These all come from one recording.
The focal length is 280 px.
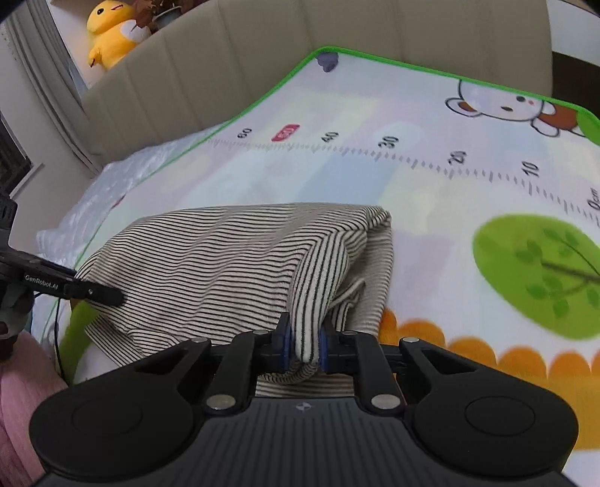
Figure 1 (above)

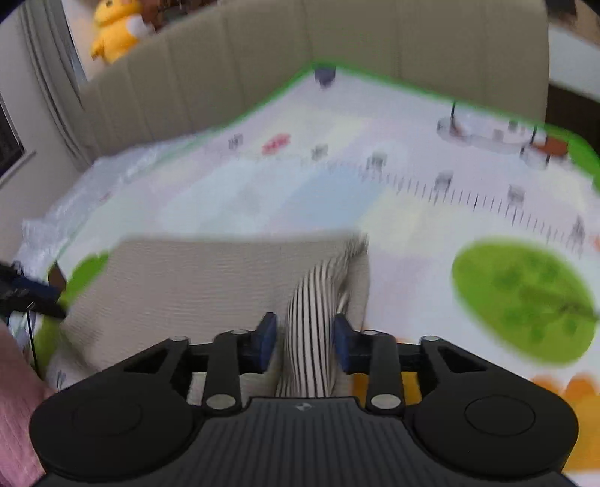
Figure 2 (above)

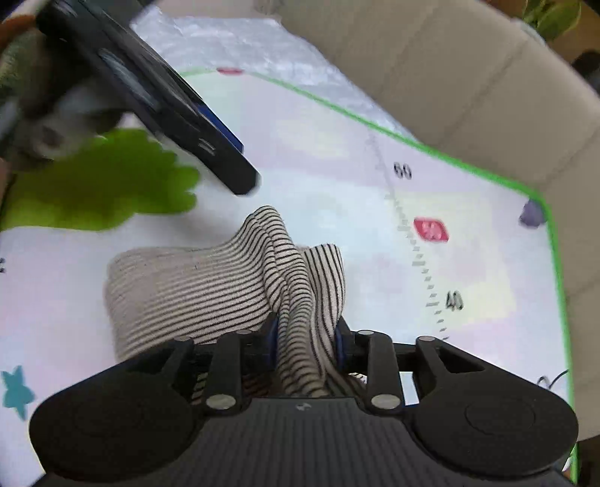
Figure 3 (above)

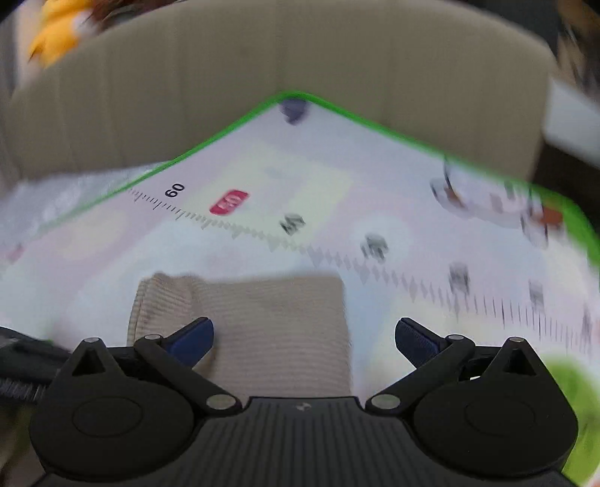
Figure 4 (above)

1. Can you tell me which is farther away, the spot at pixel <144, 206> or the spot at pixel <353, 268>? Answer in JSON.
{"value": "spot at pixel <144, 206>"}
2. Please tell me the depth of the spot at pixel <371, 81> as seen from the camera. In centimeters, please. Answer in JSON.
{"value_cm": 39.4}
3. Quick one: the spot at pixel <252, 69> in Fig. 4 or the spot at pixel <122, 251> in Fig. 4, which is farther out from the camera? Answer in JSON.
{"value": "spot at pixel <252, 69> in Fig. 4"}
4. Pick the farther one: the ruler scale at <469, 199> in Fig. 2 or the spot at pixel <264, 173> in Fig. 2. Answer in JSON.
{"value": "spot at pixel <264, 173> in Fig. 2"}
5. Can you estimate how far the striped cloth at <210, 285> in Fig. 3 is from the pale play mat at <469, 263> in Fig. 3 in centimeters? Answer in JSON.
{"value_cm": 34.9}
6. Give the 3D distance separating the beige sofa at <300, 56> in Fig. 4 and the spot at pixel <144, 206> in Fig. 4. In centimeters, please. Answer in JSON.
{"value_cm": 34.4}
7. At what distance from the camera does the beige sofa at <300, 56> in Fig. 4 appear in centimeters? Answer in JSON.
{"value_cm": 38.2}
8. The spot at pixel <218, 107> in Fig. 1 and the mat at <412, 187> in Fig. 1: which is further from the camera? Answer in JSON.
{"value": "spot at pixel <218, 107> in Fig. 1"}
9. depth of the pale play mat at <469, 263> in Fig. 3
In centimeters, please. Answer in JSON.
{"value_cm": 34.8}
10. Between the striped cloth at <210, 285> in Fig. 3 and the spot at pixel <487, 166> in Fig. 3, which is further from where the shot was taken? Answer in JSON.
{"value": "spot at pixel <487, 166> in Fig. 3"}
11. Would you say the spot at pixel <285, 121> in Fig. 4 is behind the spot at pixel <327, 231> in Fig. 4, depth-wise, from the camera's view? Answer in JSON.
{"value": true}
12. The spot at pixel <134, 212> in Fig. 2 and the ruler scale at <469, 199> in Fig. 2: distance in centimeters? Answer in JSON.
{"value_cm": 51.6}
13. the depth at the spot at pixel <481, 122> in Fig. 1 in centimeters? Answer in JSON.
{"value_cm": 33.5}
